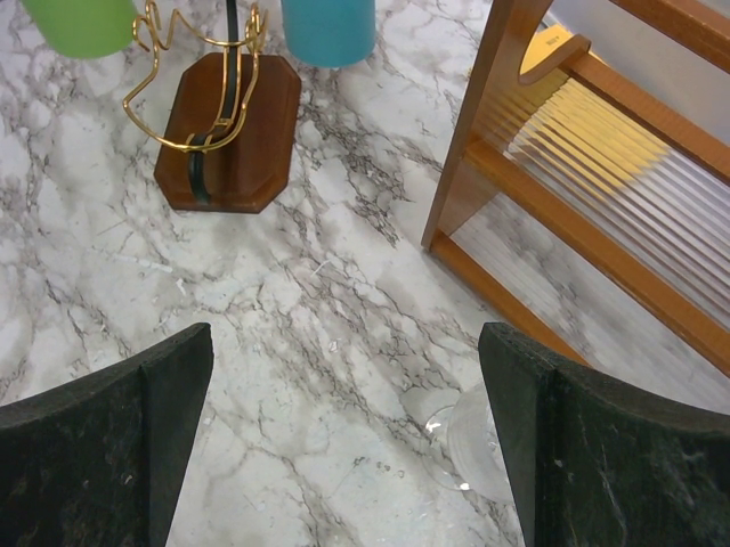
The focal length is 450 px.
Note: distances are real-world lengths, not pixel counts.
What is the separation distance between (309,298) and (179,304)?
0.397 ft

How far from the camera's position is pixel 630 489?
0.224ft

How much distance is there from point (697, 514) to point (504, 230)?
1.375 ft

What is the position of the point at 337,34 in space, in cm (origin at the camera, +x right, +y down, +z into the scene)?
(-2.5, -20.1, 37.3)

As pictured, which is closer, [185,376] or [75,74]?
[185,376]

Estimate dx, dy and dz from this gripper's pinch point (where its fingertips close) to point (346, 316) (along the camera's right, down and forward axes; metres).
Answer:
(-0.013, 0.020, 0.269)

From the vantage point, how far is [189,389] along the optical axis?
5.03 inches

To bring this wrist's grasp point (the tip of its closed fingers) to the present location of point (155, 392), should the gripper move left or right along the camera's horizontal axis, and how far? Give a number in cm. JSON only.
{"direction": "left", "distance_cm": 4.4}

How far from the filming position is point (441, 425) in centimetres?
38.2

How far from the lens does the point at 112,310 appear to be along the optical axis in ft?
1.356

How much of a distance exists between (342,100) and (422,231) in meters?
0.192

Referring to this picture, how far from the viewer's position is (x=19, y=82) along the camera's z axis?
518 mm

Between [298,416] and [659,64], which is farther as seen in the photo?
[659,64]

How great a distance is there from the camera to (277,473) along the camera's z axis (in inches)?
14.31

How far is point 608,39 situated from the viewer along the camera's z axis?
54.6cm

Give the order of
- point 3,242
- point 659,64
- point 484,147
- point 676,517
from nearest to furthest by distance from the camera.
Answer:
1. point 676,517
2. point 484,147
3. point 3,242
4. point 659,64

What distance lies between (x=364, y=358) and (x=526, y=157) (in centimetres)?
27.5

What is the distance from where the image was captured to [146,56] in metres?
0.541

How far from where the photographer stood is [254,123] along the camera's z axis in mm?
487

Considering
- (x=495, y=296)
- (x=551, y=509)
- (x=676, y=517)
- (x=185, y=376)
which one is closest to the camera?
(x=676, y=517)

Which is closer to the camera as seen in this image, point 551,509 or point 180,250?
point 551,509

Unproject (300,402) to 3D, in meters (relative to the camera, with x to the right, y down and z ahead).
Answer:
(-0.057, 0.110, 0.386)

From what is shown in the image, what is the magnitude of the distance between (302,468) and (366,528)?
6.8 centimetres

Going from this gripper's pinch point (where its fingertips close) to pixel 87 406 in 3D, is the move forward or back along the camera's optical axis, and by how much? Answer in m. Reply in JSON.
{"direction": "back", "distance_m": 0.067}

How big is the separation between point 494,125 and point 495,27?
0.302 ft

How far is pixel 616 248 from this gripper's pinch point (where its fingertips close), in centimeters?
20.5

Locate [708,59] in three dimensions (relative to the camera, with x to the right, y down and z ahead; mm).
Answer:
(124, -79, 162)
